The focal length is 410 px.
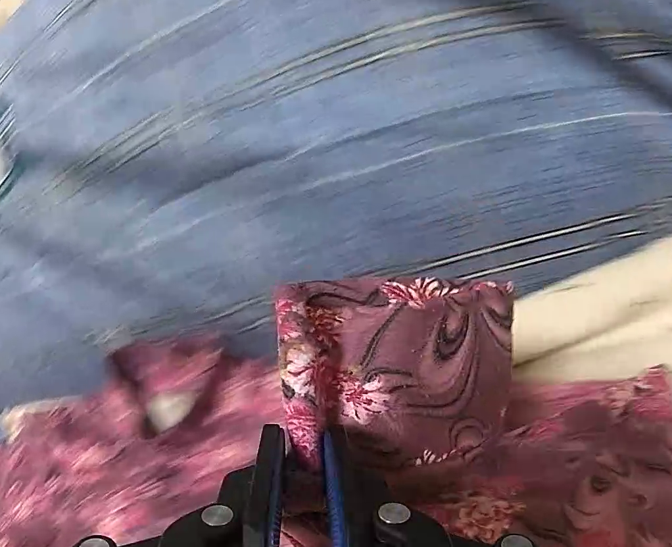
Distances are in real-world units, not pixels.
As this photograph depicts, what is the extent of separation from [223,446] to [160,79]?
262 mm

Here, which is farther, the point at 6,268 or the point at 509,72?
the point at 6,268

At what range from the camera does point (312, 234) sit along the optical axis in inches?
9.94

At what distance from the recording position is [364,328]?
0.12 m

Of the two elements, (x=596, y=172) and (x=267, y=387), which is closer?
(x=596, y=172)

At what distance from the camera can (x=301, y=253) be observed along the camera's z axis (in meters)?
0.26

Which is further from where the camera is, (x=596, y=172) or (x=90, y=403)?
(x=90, y=403)

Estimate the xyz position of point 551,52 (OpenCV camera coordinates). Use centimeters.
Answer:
(13.3, -13.9, 19.5)

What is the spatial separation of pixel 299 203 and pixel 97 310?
0.610 feet

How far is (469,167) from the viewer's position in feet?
0.76

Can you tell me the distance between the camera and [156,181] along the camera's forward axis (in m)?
0.24

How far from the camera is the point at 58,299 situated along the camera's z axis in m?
0.29

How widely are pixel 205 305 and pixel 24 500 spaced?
0.30 meters

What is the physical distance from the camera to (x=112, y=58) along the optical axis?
0.22 metres

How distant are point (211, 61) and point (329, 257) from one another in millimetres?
148

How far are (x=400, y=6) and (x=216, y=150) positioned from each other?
14.4 cm

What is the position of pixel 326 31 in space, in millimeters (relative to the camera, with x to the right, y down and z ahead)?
(-2, -144, 208)

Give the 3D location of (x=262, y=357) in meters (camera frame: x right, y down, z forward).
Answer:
(-0.054, 0.061, 0.290)

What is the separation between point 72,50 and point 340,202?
0.24 m

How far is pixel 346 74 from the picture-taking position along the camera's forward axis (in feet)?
0.70

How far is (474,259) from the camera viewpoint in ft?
0.82
